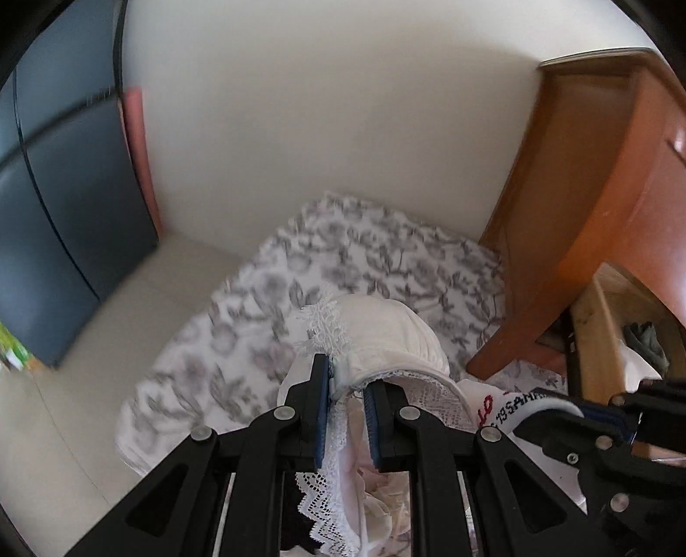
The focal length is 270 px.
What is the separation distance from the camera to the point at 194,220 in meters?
1.049

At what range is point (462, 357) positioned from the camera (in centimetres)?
37.9

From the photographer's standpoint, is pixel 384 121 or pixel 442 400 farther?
pixel 384 121

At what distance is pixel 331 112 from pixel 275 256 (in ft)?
1.232

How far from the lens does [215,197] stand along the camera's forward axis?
2.948 feet

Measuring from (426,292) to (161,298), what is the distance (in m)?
0.974

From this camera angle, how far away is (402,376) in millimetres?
97

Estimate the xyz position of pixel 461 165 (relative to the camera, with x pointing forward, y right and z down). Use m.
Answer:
(0.517, 0.263, -0.254)

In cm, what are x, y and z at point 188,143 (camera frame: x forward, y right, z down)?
(76.6, -55.7, -49.9)

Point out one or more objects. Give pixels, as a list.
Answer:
- white lace underwear [387, 339]
- orange-brown wooden dresser [605, 204]

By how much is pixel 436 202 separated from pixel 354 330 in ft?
1.888

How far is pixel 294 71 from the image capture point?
19.67 inches

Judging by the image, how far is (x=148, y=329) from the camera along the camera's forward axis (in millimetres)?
793

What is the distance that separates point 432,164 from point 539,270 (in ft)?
1.256

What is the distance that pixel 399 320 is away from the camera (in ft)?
0.415

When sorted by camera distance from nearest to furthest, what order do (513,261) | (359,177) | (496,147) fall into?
(513,261), (496,147), (359,177)

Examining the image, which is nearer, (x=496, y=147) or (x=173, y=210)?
(x=496, y=147)

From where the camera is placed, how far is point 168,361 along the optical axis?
323 millimetres
